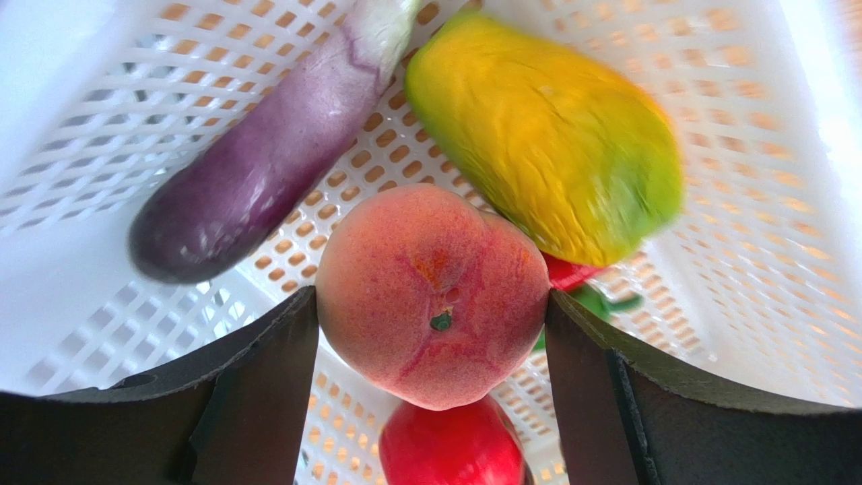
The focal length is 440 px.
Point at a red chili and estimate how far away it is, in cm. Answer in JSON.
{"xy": [570, 275], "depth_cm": 20.4}
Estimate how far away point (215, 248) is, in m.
0.182
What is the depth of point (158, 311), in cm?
19.8
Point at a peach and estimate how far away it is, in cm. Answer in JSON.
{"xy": [432, 273], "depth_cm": 12.6}
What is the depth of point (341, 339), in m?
0.131
